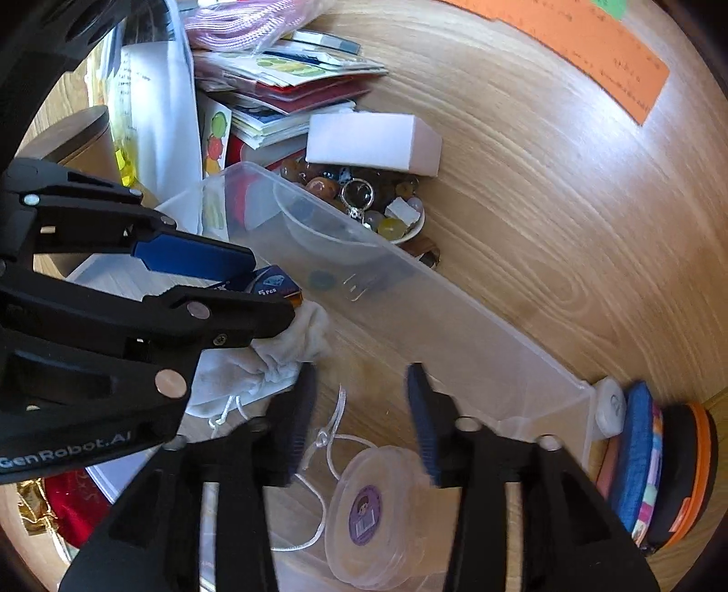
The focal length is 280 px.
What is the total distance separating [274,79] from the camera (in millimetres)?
103

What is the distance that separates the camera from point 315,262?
18.4 centimetres

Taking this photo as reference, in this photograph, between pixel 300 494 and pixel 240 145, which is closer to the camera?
pixel 300 494

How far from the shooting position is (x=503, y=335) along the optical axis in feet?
0.42

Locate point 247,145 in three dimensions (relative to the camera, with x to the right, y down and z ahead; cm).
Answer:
(-7.0, -9.8, 14.5)

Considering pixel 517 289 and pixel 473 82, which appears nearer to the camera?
pixel 473 82

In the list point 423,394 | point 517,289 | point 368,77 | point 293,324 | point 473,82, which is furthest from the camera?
point 517,289

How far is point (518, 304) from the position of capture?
230 millimetres

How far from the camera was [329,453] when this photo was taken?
0.14m

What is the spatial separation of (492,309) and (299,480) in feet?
0.71

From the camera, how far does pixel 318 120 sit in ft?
0.49

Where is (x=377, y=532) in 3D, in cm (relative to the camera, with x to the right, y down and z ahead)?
(0.7, 8.4, 7.8)

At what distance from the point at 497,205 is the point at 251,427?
0.700 ft

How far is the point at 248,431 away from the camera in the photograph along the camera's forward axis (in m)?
0.07

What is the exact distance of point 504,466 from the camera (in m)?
0.06

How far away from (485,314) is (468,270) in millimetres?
123

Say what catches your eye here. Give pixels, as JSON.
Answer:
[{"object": "white drawstring cord", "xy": [328, 437]}, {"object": "round clear container", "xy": [369, 510]}, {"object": "blue pouch", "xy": [635, 456]}, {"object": "black-and-orange case", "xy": [692, 469]}]

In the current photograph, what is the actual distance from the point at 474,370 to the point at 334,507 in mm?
112
